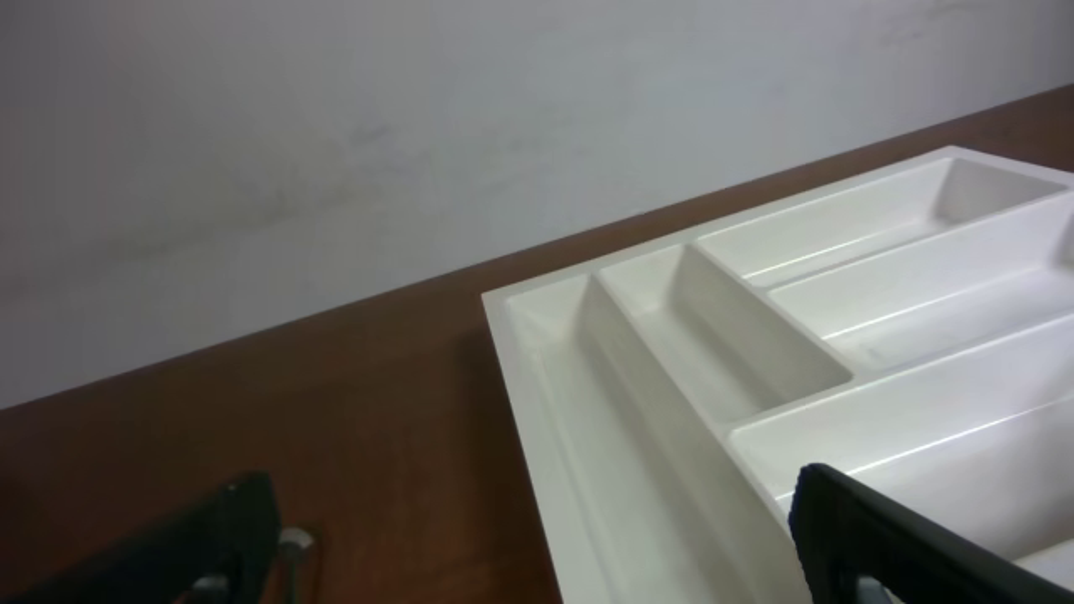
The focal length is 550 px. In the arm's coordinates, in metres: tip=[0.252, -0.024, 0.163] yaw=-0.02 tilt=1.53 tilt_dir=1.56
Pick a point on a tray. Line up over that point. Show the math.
Tray: at (841, 383)
Going straight down, the gripper lands: below the image
Offset right in the image ≈ 0.132 m
Offset up in the image ≈ 0.162 m
Image right, in the arm's axes = (cos(yaw), sin(yaw)) = (cos(-0.02), sin(-0.02)) = (1.000, -0.020)
Image up, in the arm's axes = (-sin(yaw), cos(yaw)) = (0.020, 1.000)
Move = offset right × image right + offset up × image up = 0.132 × (1.000, -0.020) + 0.162 × (0.020, 1.000) = (0.135, 0.159) m
Goal = tip + move = (0.252, -0.024) + (0.135, 0.159) = (0.387, 0.135) m
Distance to move = √(0.135² + 0.159²) = 0.209 m
Lined up before moving (within 0.02 m)? 0.209 ≥ 0.02, so no
